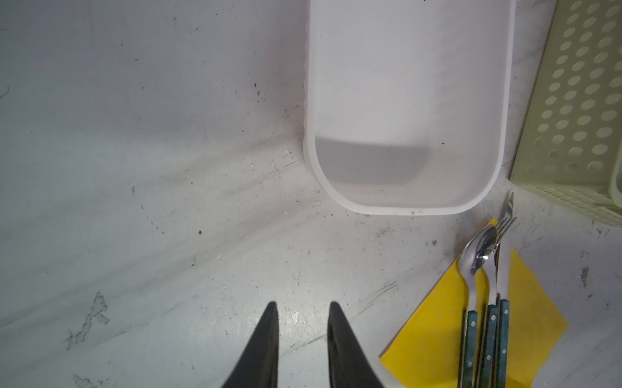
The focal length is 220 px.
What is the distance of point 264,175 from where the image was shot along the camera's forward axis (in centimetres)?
20.1

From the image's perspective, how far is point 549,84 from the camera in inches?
9.71

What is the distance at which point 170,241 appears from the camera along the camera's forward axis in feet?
0.614

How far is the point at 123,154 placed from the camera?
17.7 cm

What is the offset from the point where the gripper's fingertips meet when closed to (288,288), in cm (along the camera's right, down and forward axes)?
(-1.6, 3.7, 11.7)

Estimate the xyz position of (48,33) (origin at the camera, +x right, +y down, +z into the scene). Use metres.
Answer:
(-0.192, -0.110, 0.162)

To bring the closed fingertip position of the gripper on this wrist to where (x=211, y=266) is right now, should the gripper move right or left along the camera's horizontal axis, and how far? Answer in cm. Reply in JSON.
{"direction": "left", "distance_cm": 8.3}

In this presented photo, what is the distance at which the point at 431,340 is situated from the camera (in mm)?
249

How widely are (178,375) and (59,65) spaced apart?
255mm

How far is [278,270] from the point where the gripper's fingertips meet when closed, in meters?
0.119

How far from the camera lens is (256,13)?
192mm

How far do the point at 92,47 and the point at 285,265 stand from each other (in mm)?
229

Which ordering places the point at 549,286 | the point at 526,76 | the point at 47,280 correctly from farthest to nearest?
the point at 549,286 → the point at 526,76 → the point at 47,280

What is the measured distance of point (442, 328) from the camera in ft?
0.827

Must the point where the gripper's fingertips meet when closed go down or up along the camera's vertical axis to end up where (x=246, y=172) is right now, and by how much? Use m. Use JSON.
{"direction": "up", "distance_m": 0.066}

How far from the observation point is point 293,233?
0.210 metres

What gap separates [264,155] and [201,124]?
0.058 m

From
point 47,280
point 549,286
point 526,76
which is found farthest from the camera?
point 549,286

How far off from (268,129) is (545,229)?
0.371 metres

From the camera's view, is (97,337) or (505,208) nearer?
(97,337)

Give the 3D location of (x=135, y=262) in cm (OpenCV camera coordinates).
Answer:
(-14.2, 5.6, 18.2)

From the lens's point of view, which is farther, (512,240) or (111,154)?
(512,240)

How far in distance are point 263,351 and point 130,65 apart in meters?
0.218

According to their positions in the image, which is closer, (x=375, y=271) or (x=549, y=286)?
(x=375, y=271)

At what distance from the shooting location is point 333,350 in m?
0.078

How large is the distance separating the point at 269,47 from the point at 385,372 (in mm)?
333

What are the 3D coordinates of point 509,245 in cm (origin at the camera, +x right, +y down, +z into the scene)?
(25.4, 6.4, 27.1)
